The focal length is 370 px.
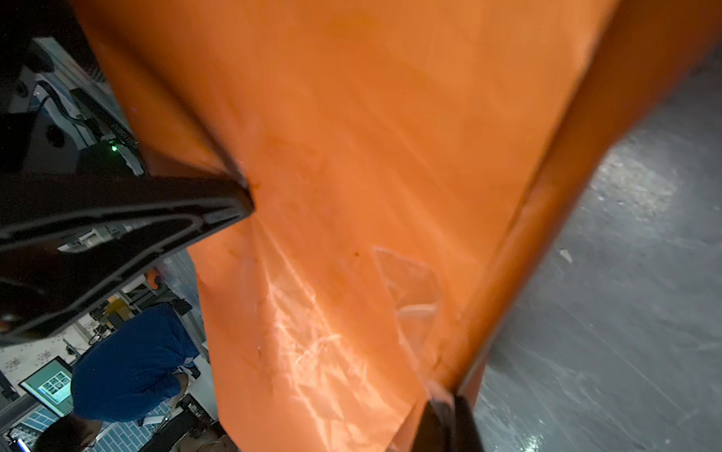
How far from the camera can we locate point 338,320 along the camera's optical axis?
0.356ft

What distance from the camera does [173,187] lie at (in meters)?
0.109

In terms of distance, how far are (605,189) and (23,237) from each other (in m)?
0.154

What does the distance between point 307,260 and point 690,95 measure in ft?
0.355

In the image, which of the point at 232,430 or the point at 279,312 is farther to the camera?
the point at 232,430

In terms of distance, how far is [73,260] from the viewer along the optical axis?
137mm

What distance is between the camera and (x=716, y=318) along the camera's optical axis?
10.1cm

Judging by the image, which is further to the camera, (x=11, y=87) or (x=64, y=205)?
(x=11, y=87)

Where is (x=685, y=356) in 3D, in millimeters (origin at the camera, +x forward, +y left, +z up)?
(117, -120, -46)

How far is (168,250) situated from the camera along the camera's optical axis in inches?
5.15

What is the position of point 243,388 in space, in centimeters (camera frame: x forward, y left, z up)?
(17.3, 4.6, -6.3)

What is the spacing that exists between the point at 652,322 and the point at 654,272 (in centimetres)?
2.4

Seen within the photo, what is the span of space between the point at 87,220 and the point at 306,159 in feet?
0.202

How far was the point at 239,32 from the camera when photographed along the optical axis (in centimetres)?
6.7

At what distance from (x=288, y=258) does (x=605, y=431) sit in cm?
18.2

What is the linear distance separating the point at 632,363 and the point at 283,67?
165 mm

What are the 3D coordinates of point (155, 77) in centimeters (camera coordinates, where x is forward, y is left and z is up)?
(10.6, 5.0, 3.6)

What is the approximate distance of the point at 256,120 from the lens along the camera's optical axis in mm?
82

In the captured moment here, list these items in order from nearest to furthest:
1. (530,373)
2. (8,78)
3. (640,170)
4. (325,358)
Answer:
1. (640,170)
2. (325,358)
3. (8,78)
4. (530,373)

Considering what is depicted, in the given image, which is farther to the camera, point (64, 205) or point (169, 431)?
point (169, 431)

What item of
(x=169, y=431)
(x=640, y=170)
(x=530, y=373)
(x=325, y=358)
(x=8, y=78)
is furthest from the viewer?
(x=169, y=431)

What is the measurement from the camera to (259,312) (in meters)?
0.143

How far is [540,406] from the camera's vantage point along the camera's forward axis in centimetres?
20.4
